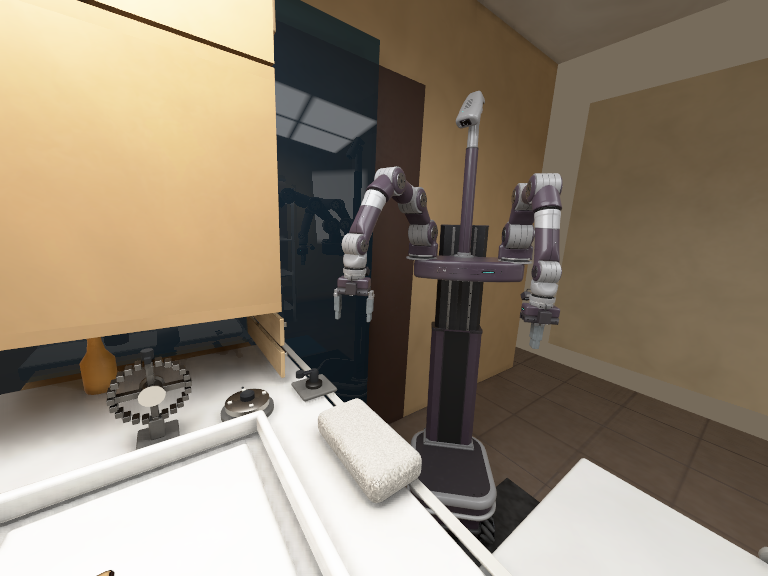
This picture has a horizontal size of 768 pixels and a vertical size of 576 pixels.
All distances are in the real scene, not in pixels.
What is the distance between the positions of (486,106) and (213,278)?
2.149 m

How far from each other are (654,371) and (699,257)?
116.8cm

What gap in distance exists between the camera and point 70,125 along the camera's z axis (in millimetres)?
558

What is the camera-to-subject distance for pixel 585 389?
269.8 cm

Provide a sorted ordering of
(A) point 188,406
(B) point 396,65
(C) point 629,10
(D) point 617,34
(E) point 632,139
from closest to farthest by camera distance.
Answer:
(A) point 188,406 < (B) point 396,65 < (C) point 629,10 < (D) point 617,34 < (E) point 632,139

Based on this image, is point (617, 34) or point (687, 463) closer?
point (687, 463)

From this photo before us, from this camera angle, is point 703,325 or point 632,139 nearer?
point 703,325

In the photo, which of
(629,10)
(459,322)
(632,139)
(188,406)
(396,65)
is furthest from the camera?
(632,139)

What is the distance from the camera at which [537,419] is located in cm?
223.7

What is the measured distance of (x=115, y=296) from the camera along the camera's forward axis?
2.118 feet

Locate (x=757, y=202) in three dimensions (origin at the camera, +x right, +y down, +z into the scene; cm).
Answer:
(300.3, -68.7, 236.4)

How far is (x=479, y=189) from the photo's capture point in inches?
86.43

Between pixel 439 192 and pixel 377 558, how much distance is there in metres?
1.871

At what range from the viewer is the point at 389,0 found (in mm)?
1489

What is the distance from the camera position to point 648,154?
285.7 centimetres

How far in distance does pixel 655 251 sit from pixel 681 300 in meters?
0.508

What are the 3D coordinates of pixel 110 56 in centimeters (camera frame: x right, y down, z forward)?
(-53.1, -45.0, 57.1)

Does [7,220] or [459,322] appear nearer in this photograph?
[7,220]

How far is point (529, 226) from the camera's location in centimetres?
112.9

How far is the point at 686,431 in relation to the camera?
2.178m

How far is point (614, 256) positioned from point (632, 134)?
121.5 centimetres

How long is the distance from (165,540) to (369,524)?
325 millimetres

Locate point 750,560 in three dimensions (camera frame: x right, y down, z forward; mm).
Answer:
(622, 463, 499)
